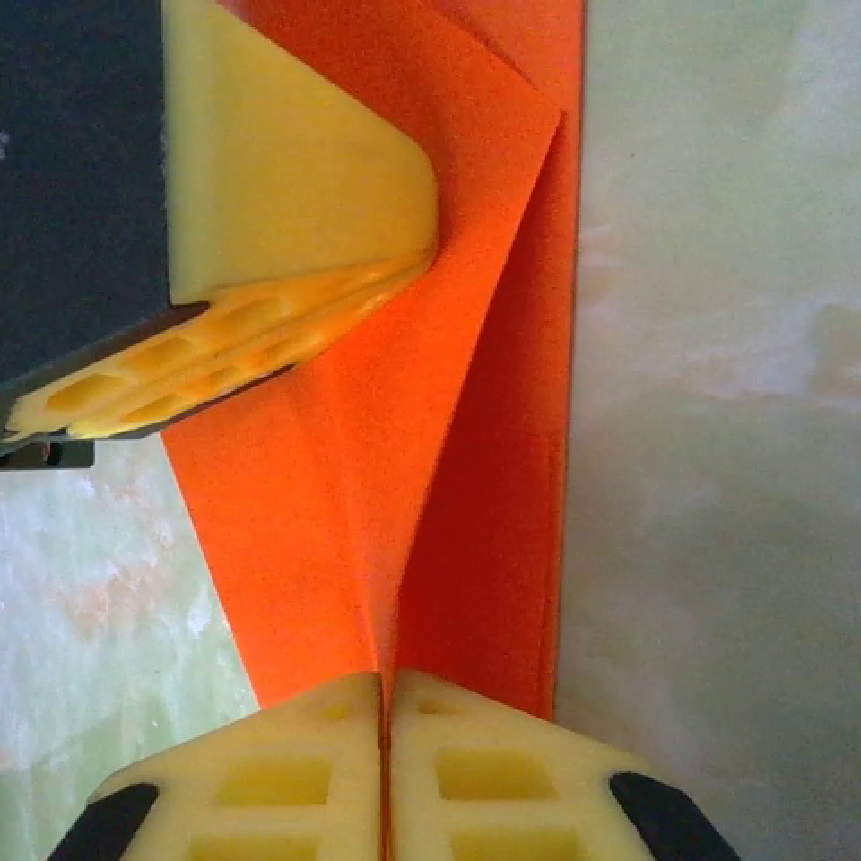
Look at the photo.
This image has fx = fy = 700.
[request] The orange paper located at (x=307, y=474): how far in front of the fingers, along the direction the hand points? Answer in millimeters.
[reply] Still 41 millimeters.
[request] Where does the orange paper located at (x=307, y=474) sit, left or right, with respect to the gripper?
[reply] Left!
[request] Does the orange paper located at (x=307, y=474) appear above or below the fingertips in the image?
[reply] The orange paper located at (x=307, y=474) appears above the fingertips in the image.
